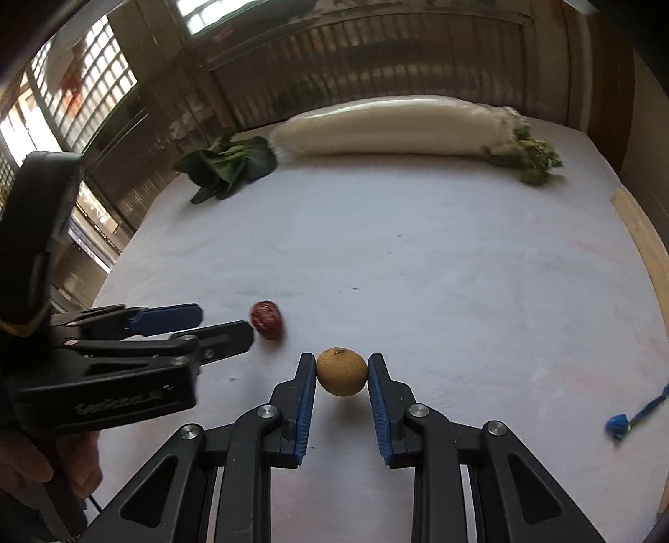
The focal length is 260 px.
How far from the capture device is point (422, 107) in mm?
197

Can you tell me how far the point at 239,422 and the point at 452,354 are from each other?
11.4 cm

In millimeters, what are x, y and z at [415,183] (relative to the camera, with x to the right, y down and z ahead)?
(74, -107, 220)

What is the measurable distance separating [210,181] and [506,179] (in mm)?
394

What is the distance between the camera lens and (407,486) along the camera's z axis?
101mm

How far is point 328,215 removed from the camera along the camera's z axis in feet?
0.737

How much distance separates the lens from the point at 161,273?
10.42 inches

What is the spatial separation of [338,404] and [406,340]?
0.175 ft

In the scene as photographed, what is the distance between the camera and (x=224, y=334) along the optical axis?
128 mm

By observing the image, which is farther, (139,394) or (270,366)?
(270,366)

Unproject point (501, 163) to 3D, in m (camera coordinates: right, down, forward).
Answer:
(0.172, -0.139, 0.202)

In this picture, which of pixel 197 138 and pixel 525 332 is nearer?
pixel 525 332

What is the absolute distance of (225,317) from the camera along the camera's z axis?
0.633 feet

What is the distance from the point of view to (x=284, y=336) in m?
0.169

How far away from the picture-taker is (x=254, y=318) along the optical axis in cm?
16.3

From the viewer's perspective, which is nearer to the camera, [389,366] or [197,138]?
[389,366]

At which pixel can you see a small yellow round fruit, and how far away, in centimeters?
(341, 371), 11.1 centimeters

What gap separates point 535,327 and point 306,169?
287 mm
